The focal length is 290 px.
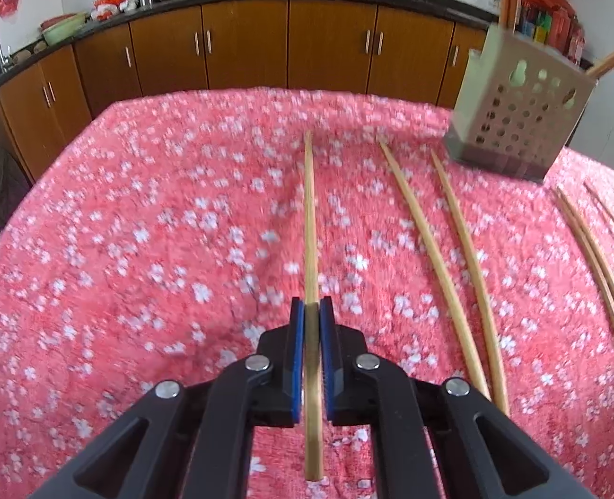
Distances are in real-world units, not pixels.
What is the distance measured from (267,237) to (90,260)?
5.11 inches

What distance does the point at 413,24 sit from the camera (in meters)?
0.949

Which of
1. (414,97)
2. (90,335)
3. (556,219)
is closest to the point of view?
(90,335)

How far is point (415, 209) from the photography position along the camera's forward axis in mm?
199

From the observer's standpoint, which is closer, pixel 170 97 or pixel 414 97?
pixel 170 97

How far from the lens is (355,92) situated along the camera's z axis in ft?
4.115

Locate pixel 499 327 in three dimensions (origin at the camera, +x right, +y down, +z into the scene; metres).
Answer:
(0.118, 0.050, 0.147)

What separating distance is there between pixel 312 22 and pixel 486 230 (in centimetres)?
123.6

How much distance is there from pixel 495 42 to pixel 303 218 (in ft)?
0.710

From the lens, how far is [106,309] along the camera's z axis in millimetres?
143

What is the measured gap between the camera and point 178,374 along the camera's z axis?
0.414ft

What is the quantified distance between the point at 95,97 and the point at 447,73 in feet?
6.197

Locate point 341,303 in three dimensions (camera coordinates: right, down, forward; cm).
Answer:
(1.9, 3.0, 15.7)

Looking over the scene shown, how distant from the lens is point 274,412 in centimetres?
6.1

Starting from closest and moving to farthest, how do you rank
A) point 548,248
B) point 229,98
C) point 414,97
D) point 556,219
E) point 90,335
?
point 90,335, point 548,248, point 556,219, point 229,98, point 414,97

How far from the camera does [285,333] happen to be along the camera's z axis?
9.2 cm

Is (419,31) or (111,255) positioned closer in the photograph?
(111,255)

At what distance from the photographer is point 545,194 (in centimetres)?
24.0

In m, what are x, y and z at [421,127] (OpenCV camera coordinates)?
(0.131, -0.138, 0.293)

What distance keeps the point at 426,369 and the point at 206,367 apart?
0.365ft

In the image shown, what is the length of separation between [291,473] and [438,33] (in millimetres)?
1521

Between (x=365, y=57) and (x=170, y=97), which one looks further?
(x=365, y=57)

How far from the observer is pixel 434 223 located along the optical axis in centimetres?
19.9
